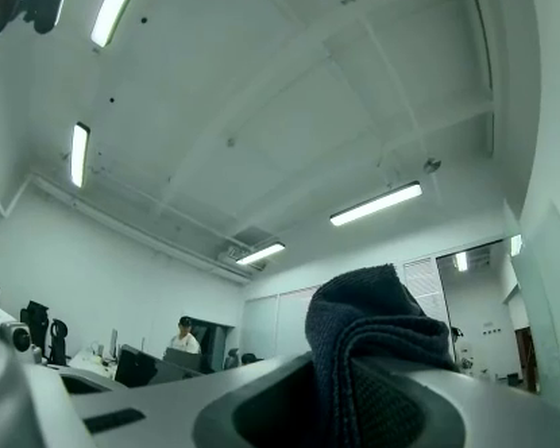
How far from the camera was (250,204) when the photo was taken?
3.75 metres

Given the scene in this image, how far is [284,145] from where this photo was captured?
105.27 inches

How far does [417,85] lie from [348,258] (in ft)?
8.29

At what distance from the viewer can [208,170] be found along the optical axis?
123.20 inches

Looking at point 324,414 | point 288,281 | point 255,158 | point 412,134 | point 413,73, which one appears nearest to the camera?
point 324,414

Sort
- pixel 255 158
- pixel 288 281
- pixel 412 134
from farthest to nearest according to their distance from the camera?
pixel 288 281 → pixel 255 158 → pixel 412 134

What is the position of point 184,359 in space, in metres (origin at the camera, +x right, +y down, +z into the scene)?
(-0.500, 0.631, 0.856)

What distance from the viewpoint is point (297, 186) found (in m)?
3.02

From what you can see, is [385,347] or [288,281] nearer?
[385,347]

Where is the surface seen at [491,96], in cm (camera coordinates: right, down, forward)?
(219.5, -157.0, 133.3)

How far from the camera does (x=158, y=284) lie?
372.7cm

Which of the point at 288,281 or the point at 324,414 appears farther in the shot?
the point at 288,281

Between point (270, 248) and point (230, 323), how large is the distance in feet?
7.58

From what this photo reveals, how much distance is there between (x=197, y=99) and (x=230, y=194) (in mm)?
1645

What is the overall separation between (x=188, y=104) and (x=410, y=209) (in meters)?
3.23

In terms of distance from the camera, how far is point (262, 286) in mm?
4367

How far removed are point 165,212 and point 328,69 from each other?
3.71 metres

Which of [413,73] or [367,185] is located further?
[367,185]

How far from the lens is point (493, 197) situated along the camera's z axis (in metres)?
1.72

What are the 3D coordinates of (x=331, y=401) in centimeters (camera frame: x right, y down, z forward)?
(2.0, 8.3, 7.2)

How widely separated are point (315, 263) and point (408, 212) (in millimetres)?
1811

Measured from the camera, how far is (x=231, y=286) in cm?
470.9

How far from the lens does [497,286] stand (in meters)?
3.05
